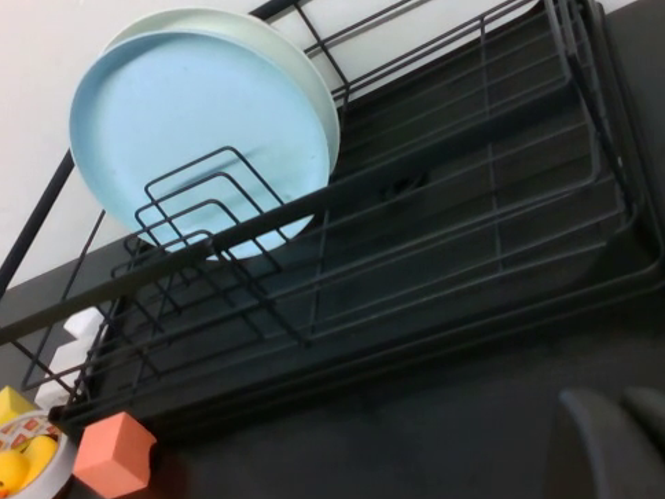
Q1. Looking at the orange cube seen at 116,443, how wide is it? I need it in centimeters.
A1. Roughly 4.8 centimeters

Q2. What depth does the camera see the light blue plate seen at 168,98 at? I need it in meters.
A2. Roughly 0.583 meters

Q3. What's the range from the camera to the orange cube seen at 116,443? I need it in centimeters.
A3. Roughly 54.5 centimeters

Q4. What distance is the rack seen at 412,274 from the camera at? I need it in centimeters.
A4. Roughly 52.6 centimeters

